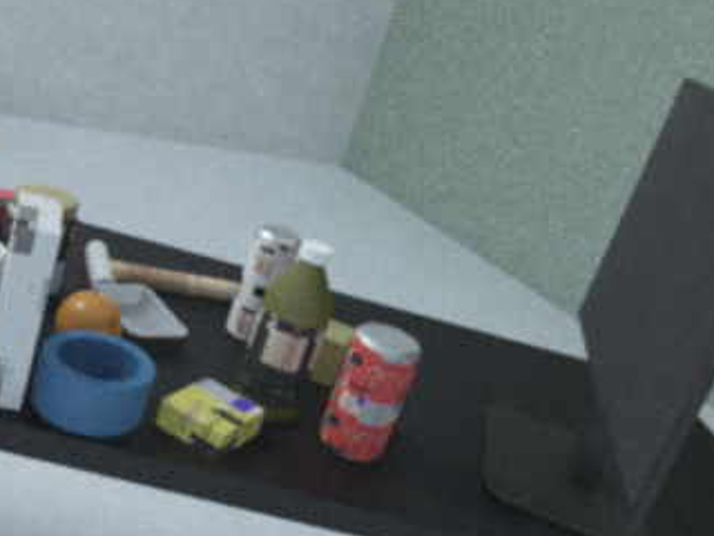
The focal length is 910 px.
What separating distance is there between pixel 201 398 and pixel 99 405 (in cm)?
10.9

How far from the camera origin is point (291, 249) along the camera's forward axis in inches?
40.14

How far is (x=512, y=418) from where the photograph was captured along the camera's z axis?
1088 mm

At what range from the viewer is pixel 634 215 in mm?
1111

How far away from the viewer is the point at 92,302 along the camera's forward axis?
0.880 meters

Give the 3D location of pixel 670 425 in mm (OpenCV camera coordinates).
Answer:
(236, 119, 724)

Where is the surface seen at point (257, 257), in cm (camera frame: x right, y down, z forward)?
(-11.2, -1.1, 102.2)

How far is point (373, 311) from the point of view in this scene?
1.290 meters

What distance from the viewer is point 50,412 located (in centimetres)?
77.1

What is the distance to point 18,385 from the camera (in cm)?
76.3

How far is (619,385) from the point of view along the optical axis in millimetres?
904

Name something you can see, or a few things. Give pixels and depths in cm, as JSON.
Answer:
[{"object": "monitor", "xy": [663, 316], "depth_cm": 84.7}, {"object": "bottle", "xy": [288, 336], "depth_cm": 87.9}]
